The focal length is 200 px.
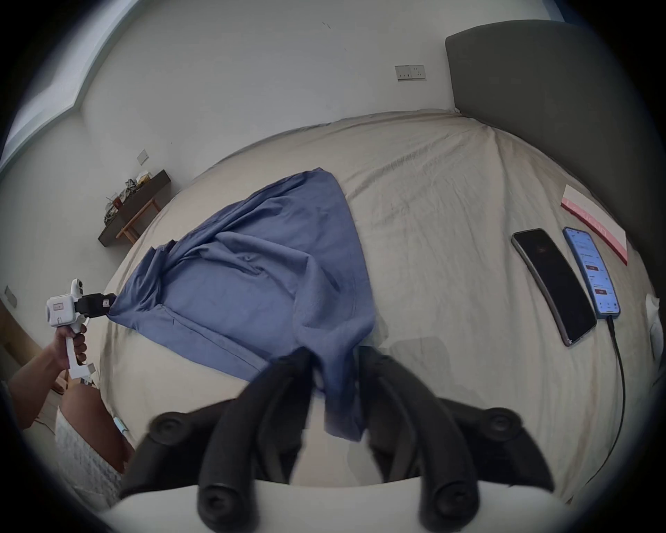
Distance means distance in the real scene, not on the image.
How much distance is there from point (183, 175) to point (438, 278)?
192.4 centimetres

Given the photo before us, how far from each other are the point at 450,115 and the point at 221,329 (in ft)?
3.96

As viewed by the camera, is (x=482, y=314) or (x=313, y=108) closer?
(x=482, y=314)

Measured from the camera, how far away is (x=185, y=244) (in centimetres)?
34.3

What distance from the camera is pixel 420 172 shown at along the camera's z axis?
34.0 centimetres

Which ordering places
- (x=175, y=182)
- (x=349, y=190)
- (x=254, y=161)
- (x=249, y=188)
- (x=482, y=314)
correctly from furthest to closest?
(x=175, y=182) > (x=254, y=161) > (x=249, y=188) > (x=349, y=190) > (x=482, y=314)

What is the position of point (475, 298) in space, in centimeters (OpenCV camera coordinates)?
(14.4, 3.1, 16.3)

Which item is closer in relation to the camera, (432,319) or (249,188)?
(432,319)

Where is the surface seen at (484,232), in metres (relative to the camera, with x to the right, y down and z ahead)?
(0.202, -0.045, 0.209)

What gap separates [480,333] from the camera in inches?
5.56

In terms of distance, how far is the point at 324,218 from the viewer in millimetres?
303

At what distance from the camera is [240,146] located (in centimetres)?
112.3

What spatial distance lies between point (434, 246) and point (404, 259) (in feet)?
0.14

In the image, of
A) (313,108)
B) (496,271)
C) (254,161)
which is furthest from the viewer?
(313,108)

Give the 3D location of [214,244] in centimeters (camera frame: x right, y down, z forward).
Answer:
(-22.6, -4.3, 33.5)

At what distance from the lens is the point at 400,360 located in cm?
15.2

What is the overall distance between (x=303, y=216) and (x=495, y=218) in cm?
30.3

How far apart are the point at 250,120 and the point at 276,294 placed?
132.9cm

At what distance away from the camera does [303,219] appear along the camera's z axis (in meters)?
0.32

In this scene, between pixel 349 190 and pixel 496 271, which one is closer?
pixel 496 271

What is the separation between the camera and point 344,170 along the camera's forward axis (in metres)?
0.42

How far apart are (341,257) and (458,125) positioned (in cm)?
77.8

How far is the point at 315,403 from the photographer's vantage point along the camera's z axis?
0.15 meters
